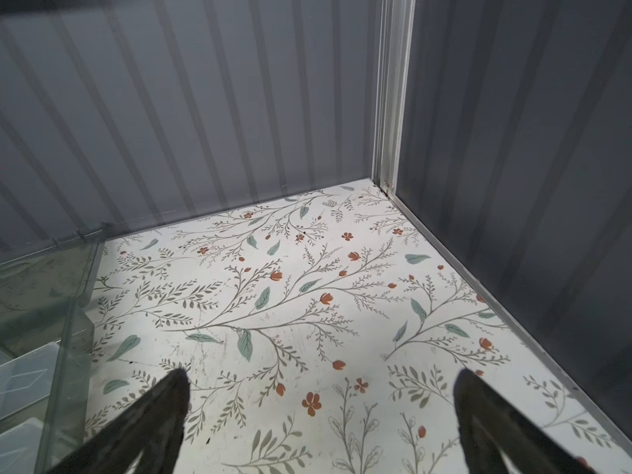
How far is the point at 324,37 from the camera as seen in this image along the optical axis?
0.387 metres

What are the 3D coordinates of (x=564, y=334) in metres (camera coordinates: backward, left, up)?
(-0.259, -0.246, -0.090)

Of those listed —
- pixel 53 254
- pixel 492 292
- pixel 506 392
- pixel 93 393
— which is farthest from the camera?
pixel 53 254

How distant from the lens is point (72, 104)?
0.356m

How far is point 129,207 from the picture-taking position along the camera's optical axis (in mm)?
455

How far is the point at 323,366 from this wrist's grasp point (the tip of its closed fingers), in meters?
0.176

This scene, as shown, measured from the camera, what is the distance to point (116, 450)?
2.50 inches

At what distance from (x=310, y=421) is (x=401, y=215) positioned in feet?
0.975

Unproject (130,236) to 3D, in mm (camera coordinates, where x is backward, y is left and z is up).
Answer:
(-439, 300, 1)

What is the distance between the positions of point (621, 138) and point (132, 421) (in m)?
0.313

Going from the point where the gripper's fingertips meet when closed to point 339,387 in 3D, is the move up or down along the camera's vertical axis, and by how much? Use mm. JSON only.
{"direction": "down", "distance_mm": 79}

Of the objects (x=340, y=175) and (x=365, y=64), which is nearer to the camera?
(x=365, y=64)

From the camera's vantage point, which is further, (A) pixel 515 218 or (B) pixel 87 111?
(B) pixel 87 111

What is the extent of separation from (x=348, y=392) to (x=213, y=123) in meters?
0.391

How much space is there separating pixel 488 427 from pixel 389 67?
46.1 cm

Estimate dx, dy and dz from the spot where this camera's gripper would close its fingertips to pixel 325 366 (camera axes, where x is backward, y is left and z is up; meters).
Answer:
(-0.162, -0.008, -0.068)

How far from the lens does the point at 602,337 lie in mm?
228

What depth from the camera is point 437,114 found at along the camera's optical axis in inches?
14.38

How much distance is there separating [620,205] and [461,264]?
201 millimetres

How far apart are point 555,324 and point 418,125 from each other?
30.0cm

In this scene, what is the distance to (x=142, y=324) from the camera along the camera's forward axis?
311mm

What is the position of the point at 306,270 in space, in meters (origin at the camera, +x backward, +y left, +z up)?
(-0.351, 0.012, -0.041)

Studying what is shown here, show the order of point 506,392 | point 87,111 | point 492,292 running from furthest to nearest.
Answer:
point 87,111, point 492,292, point 506,392

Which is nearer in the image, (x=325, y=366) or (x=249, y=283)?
(x=325, y=366)

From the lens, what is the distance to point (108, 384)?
0.865ft

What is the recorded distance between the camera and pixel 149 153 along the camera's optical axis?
41.5 centimetres

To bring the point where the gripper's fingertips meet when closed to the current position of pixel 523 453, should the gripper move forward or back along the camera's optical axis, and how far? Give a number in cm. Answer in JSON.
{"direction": "back", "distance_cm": 2.8}
